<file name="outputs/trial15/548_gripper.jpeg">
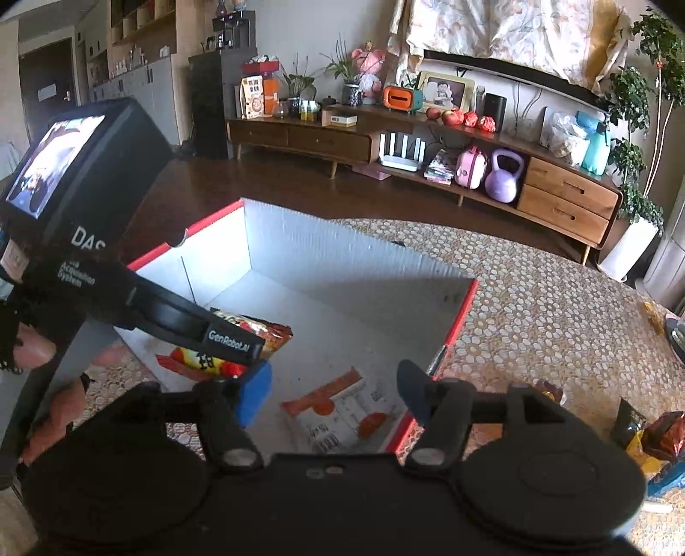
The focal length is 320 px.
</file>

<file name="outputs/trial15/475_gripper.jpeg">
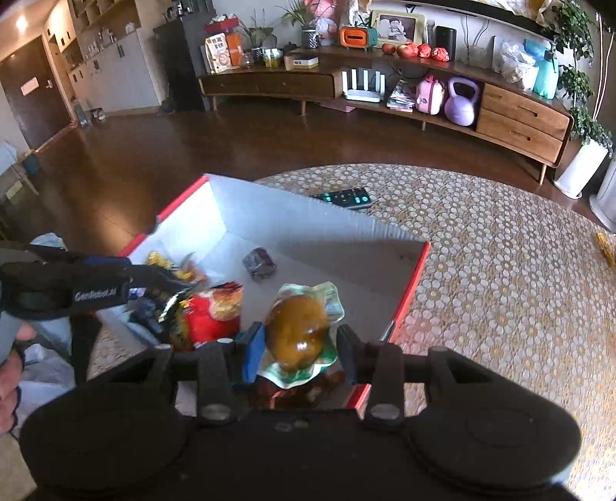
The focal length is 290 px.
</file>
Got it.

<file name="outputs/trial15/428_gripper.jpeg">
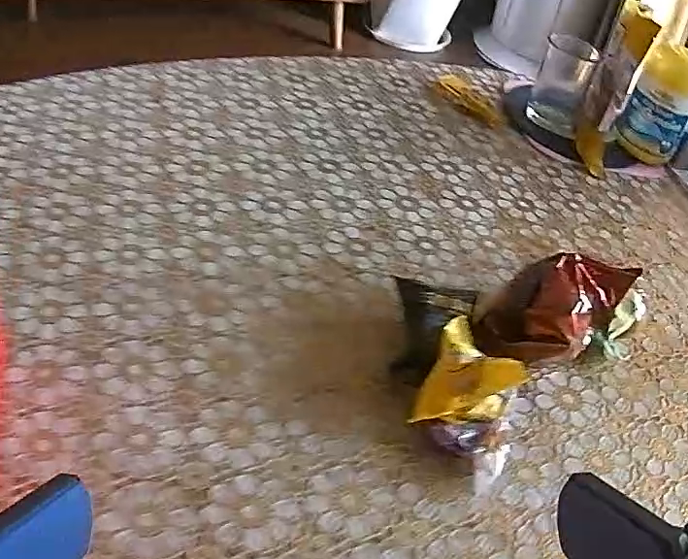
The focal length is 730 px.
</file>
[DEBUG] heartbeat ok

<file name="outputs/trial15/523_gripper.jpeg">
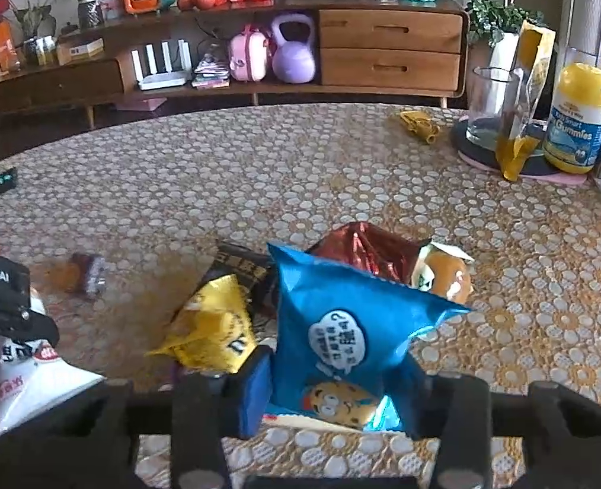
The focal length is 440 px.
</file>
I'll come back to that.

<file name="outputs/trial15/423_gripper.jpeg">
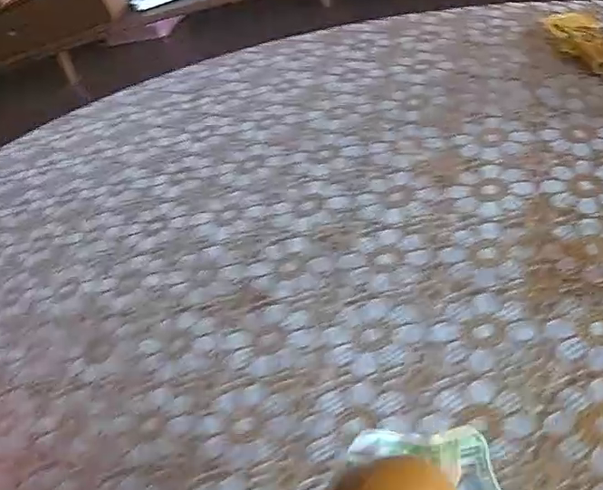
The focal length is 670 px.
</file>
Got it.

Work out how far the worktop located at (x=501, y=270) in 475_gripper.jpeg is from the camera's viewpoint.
About 0.33 metres.
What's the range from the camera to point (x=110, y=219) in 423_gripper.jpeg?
Roughly 0.43 metres from the viewpoint.
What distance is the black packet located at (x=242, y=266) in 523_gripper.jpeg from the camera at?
The black packet located at (x=242, y=266) in 523_gripper.jpeg sits about 0.27 metres away.
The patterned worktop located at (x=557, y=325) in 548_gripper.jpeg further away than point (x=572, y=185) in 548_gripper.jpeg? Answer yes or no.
No.
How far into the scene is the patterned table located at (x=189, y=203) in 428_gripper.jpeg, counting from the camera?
It's 0.48 metres away.
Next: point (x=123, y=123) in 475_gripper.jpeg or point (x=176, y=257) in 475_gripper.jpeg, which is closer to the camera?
Point (x=176, y=257) in 475_gripper.jpeg sits closer.
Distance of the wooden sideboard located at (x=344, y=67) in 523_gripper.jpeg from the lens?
It's about 1.49 metres away.
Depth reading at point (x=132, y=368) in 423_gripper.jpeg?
Roughly 0.32 metres from the viewpoint.
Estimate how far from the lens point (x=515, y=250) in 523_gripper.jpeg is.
Roughly 0.31 metres.
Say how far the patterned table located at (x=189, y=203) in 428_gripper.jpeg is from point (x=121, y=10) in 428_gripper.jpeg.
Roughly 1.50 metres.
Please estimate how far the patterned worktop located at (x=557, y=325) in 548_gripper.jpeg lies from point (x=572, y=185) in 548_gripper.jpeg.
Roughly 1.24 metres.
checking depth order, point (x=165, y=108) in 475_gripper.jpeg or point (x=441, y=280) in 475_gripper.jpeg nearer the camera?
Point (x=441, y=280) in 475_gripper.jpeg is nearer the lens.
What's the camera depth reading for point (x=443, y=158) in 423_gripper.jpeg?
It's 0.36 metres away.
